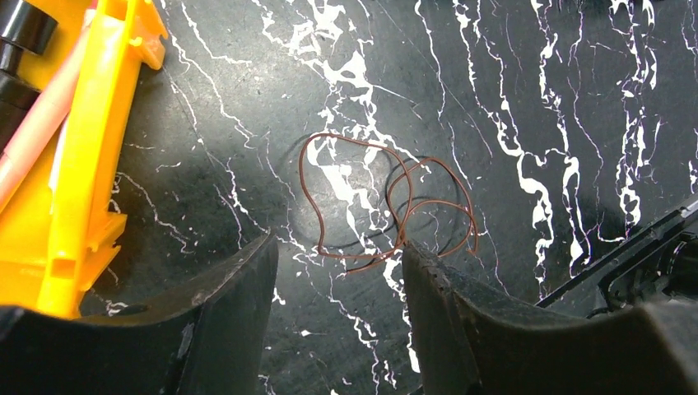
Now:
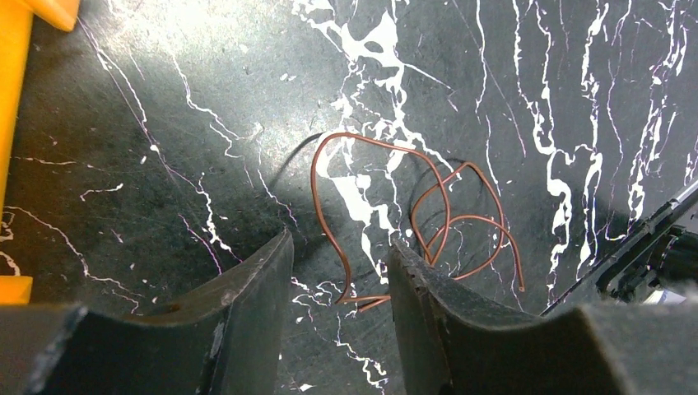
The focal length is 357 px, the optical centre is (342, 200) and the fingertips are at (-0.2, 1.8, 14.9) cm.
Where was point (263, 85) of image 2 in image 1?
[270, 101]
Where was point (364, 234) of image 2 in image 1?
[348, 211]
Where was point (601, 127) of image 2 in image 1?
[571, 134]
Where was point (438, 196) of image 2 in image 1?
[411, 185]
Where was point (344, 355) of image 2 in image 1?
[337, 310]
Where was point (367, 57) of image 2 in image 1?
[343, 81]
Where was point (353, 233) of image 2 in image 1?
[339, 209]
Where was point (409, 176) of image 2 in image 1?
[383, 168]
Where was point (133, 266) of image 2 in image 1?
[184, 217]
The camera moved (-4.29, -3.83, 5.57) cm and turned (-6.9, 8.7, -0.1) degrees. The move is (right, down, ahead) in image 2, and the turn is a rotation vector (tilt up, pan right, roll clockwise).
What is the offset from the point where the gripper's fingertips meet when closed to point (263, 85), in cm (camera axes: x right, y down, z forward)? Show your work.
Same point in image 1: (270, 101)
Lens distortion: small
With the camera's turn undone = (270, 101) rotated by (6.9, -8.7, 0.1) degrees = (207, 47)
Parallax in x = 207 − 263 = -56 px
Pixels from centre = 207 − 342 = -135 px
Depth = (focal length × move right − pixels from centre × move ahead) ÷ parallax = (357 × (-4.29) − (-135) × 5.57) ÷ (-56) = (-1531.53 − (-751.95)) ÷ (-56) = -779.58 ÷ (-56) = 13.9 cm
Right of the camera = (x − centre x) × depth ÷ focal length = (263 − 342) × 13.9 ÷ 357 = -3.1 cm
Down from the camera = (y − centre y) × depth ÷ focal length = (85 − 200) × 13.9 ÷ 357 = -4.5 cm
From the fingertips = (right, down, depth) − fingertips = (-3.1, -4.5, 13.9) − (-0.2, 1.8, 14.9) = (-2.9, -6.3, -1.0) cm
Between the fingers? no
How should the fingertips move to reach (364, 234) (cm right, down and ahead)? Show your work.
Same point in image 1: (348, 211)
Lens distortion: small
With the camera's turn undone = (348, 211) rotated by (6.9, -8.7, 0.1) degrees = (293, 168)
Parallax in x = 293 − 364 = -71 px
Pixels from centre = 293 − 342 = -49 px
Depth = (focal length × move right − pixels from centre × move ahead) ÷ parallax = (357 × (-4.29) − (-49) × 5.57) ÷ (-71) = (-1531.53 − (-272.93)) ÷ (-71) = -1258.6 ÷ (-71) = 17.7 cm
Right of the camera = (x − centre x) × depth ÷ focal length = (364 − 342) × 17.7 ÷ 357 = 1.1 cm
Down from the camera = (y − centre y) × depth ÷ focal length = (234 − 200) × 17.7 ÷ 357 = 1.7 cm
From the fingertips = (right, down, depth) − fingertips = (1.1, 1.7, 17.7) − (-0.2, 1.8, 14.9) = (1.3, -0.1, 2.8) cm
Between the fingers? no
